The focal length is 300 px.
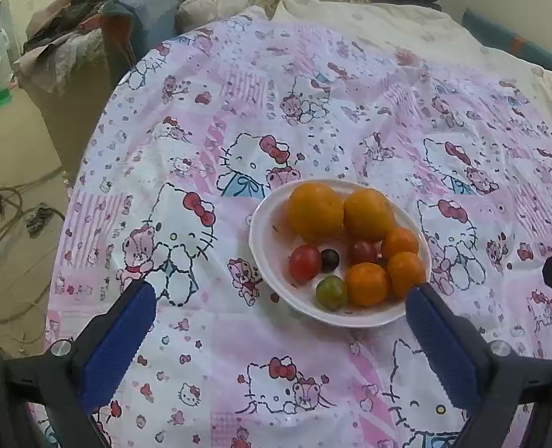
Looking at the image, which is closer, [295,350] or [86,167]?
[295,350]

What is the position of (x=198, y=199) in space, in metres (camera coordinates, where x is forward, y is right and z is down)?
(0.329, -0.086, -0.027)

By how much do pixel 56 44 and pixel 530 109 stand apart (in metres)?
1.303

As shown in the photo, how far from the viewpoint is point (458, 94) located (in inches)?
23.24

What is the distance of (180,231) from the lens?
290mm

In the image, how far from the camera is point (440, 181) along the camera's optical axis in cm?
40.6

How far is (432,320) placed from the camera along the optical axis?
0.086m

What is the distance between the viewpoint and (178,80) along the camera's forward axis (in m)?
0.455

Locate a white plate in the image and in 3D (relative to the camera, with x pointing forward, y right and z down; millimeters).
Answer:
[268, 249], at (309, -7, 26)

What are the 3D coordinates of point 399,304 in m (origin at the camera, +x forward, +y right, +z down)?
(0.268, 0.117, 0.079)

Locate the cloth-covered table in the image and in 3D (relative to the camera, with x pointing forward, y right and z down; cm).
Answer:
(327,118), at (46.8, 8.4, -17.1)

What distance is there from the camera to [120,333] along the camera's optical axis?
81 mm

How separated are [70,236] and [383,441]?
387mm

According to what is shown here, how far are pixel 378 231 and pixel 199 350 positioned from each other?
0.706 feet

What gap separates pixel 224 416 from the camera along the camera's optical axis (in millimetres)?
198

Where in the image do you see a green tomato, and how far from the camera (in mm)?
(331,293), 267 mm

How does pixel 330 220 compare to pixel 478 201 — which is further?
pixel 478 201

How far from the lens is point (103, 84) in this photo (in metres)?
0.600

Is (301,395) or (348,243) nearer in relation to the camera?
(301,395)

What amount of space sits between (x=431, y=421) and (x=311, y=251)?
203 mm

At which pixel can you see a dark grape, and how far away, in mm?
(329, 259), 306 mm
